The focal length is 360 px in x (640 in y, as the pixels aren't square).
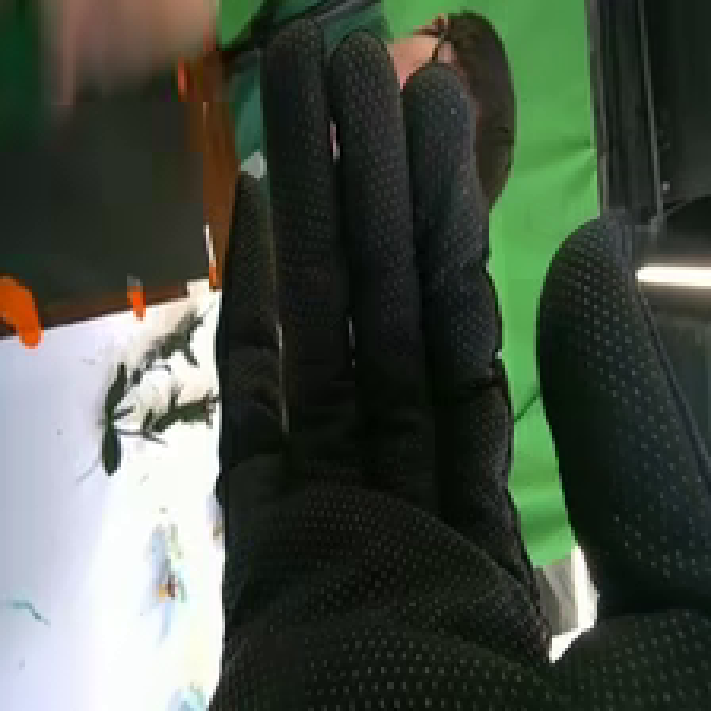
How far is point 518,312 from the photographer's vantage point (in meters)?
1.366

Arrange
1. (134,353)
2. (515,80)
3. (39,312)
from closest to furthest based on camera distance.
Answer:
(39,312), (134,353), (515,80)

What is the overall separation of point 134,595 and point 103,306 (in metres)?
0.105

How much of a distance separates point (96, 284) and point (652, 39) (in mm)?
2725

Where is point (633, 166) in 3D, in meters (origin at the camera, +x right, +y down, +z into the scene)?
(1.672, -0.640, 2.165)

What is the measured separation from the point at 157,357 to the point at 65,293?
2.91 inches

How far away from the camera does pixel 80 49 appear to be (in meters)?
0.235

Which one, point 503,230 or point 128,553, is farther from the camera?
point 503,230

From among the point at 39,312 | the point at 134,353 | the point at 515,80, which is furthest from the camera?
the point at 515,80

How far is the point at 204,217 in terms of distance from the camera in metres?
0.379

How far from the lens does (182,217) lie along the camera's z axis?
1.095 feet

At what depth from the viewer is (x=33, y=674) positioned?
16.7cm

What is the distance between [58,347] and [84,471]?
4.1 cm

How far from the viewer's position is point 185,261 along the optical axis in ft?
1.076

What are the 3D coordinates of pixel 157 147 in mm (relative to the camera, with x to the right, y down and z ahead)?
(-173, -99, 305)

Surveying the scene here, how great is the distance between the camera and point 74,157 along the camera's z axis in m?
0.219

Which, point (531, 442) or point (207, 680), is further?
point (531, 442)

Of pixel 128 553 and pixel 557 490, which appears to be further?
pixel 557 490

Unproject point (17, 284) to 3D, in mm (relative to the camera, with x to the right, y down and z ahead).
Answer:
(-170, -19, 178)

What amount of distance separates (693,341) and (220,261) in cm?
233.7

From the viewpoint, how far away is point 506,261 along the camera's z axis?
137.2 cm

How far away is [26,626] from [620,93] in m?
2.913

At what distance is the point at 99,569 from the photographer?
203 millimetres
